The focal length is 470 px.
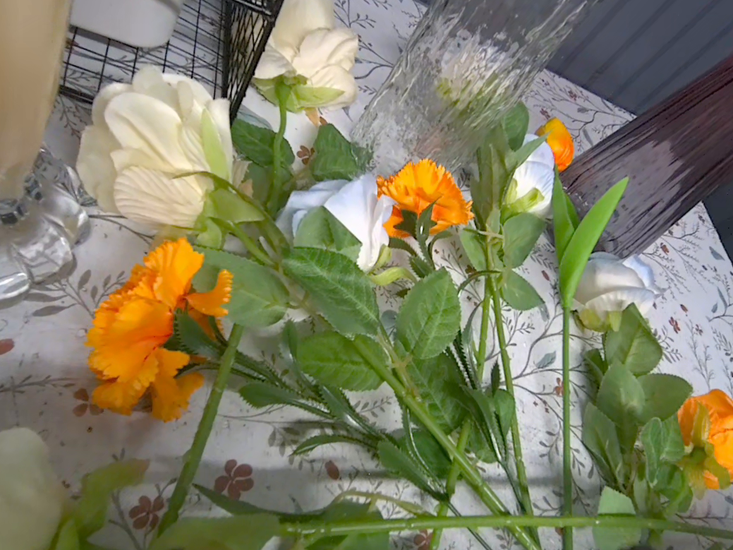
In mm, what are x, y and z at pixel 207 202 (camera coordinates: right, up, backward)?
(-72, 30, -225)

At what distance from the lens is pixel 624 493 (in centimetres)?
30.8

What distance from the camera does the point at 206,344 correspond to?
0.694 ft

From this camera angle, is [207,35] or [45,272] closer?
[45,272]

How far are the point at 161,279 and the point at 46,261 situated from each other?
6.1 cm

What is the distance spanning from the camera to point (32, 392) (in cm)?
19.9

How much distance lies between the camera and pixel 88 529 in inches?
6.68

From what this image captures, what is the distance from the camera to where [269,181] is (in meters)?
0.286

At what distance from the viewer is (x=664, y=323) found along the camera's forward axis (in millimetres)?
447

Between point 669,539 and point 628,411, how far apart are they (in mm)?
91

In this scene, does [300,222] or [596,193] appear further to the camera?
[596,193]

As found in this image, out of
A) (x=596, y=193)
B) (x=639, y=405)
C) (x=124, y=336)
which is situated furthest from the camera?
(x=596, y=193)

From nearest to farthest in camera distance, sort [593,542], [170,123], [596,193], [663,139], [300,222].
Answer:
1. [170,123]
2. [300,222]
3. [593,542]
4. [663,139]
5. [596,193]

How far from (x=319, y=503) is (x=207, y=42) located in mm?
279

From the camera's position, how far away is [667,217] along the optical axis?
1.224 ft

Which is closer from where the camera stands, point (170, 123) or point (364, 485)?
point (170, 123)

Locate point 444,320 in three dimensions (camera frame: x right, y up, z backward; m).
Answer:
(0.044, -0.024, -0.260)

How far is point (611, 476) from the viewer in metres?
0.319

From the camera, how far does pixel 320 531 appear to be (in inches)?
7.55

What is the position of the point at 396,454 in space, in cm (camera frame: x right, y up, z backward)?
(1.6, -8.4, -23.1)

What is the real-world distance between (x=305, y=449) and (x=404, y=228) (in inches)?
5.34

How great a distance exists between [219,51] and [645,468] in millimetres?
391

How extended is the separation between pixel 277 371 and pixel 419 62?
0.191 m
